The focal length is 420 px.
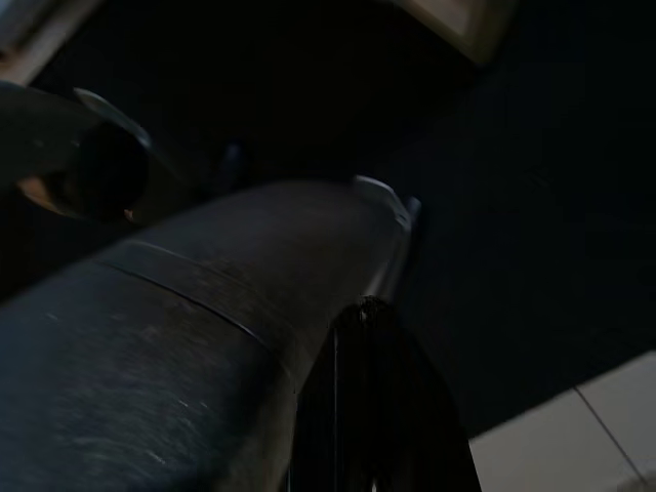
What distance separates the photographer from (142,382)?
0.09 meters

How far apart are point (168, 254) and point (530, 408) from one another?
0.64 m

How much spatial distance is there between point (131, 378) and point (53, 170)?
0.29 m

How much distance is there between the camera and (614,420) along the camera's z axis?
57.7cm

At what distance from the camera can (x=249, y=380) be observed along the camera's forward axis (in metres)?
0.09

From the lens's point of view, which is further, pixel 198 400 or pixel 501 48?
pixel 501 48

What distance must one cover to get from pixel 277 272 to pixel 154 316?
0.04 meters

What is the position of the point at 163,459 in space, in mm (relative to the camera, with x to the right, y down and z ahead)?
(-32, 43, 80)

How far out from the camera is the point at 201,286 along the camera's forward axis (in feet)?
0.35

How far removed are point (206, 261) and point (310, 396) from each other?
0.06 meters

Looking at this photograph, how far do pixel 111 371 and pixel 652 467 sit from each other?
750 millimetres

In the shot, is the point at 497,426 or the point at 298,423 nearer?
the point at 298,423

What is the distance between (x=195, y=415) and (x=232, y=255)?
49 mm

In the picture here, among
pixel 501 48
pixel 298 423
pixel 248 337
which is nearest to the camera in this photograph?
pixel 298 423

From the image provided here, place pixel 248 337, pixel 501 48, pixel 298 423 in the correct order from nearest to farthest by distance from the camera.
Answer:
pixel 298 423 < pixel 248 337 < pixel 501 48

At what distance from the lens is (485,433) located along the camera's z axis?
0.62 m

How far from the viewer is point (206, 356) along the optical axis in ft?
0.31

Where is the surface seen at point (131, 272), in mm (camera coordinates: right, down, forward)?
(-52, 9, 109)

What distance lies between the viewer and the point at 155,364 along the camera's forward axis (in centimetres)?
9.0

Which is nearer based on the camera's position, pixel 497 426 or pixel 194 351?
pixel 194 351

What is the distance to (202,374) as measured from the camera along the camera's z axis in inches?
3.55

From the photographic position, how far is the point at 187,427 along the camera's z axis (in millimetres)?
84

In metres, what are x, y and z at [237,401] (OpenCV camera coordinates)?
(-0.020, 0.036, 0.090)
